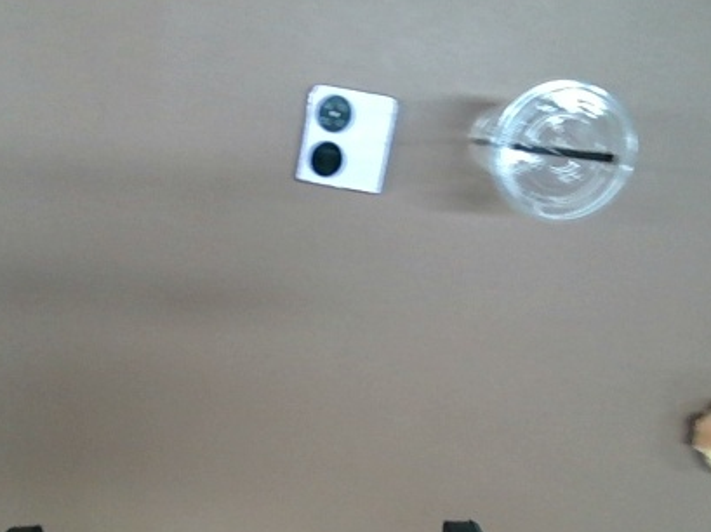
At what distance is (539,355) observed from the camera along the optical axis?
0.670m

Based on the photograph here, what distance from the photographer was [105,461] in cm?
66.7

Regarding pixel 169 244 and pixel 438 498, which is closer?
pixel 169 244

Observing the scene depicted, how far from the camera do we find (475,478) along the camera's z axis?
69.8 cm

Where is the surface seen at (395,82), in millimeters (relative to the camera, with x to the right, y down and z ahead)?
(33, -160, 599)

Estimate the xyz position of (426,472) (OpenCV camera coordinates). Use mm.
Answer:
(72, 212, 693)

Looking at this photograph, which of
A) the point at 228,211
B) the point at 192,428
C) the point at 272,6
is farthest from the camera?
the point at 192,428

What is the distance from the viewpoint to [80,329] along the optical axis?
24.85 inches

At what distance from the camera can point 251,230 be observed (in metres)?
0.620

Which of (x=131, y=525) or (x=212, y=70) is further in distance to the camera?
(x=131, y=525)

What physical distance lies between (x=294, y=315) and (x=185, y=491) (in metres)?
0.225

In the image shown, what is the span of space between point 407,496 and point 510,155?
38.3 cm

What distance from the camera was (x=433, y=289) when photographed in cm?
64.6

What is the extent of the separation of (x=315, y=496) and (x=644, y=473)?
337mm

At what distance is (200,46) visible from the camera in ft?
1.900

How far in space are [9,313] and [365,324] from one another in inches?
13.65

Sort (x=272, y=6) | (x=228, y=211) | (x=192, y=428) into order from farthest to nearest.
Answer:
(x=192, y=428)
(x=228, y=211)
(x=272, y=6)

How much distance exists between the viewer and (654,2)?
59.8 cm

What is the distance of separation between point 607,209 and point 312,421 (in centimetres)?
34.4

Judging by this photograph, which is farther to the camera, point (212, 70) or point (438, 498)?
point (438, 498)

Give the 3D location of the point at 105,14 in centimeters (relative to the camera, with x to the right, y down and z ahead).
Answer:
(-21.6, -21.7, 56.7)

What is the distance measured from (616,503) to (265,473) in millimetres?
366

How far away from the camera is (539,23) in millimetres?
596
